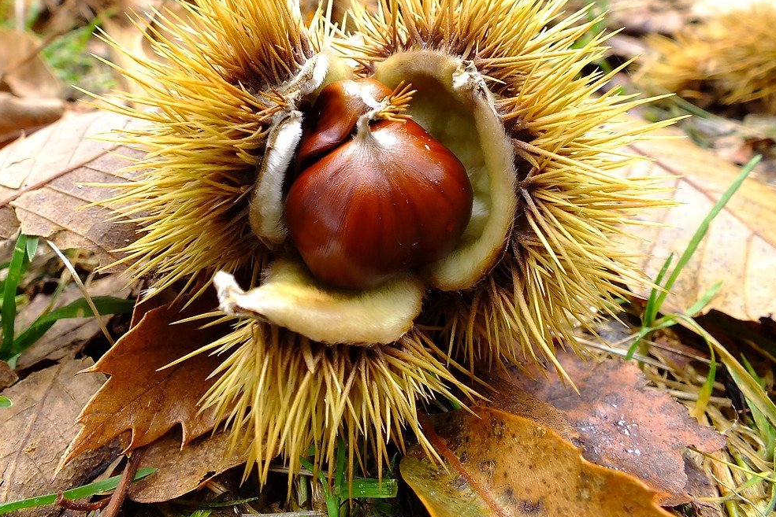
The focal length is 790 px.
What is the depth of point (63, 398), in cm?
13.1
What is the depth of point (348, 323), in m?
0.112
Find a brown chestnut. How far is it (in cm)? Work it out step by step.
Position in the image: (371, 190)
Endpoints: (343, 83), (395, 275)
Apparent size = sqrt((395 - 343)^2 + (275 - 83)^2) = 199 px
Actual size ≈ 3.0 cm
Depth = focal length * actual size / apparent size = 790 * 3.0 / 199 = 11.9 cm
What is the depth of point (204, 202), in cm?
12.3
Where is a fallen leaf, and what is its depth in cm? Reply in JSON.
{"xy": [11, 199], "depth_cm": 14.4}
